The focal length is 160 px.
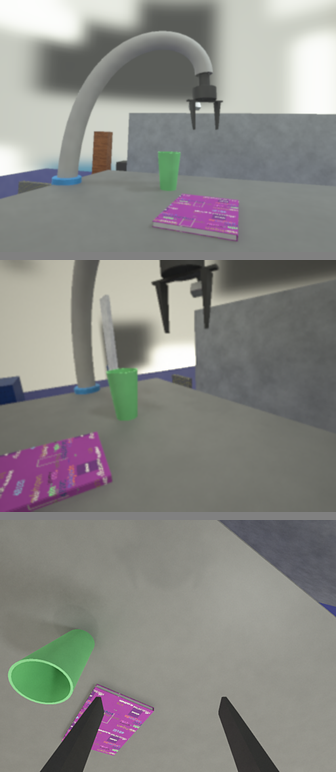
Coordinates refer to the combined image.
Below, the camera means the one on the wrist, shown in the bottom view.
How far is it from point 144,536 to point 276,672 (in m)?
0.377

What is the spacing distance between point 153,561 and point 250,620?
20.1 centimetres

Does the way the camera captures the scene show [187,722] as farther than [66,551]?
Yes

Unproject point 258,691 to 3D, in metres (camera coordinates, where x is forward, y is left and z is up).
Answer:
(0.386, -0.217, -0.109)

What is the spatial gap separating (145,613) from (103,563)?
0.095m

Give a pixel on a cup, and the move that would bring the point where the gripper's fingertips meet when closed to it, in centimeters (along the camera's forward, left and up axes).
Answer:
(46, 676), offset (12.0, 17.3, -0.3)

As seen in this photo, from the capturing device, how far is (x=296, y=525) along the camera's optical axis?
1.751ft

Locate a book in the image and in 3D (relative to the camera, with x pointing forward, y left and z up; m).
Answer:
[115, 719], at (0.383, 0.126, -0.175)

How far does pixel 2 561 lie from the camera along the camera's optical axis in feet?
0.749

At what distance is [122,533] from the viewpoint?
222 mm

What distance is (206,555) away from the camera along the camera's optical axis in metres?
0.242

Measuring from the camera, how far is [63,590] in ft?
0.825

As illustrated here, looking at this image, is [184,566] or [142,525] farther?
[184,566]

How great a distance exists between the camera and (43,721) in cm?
38.6

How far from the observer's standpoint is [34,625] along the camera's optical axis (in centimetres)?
27.5

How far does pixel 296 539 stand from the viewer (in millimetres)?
604

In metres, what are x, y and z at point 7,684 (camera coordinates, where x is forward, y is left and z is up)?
(0.328, 0.328, -0.079)

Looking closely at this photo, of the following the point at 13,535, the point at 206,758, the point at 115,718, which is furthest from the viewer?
the point at 206,758

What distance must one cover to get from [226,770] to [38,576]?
742 millimetres
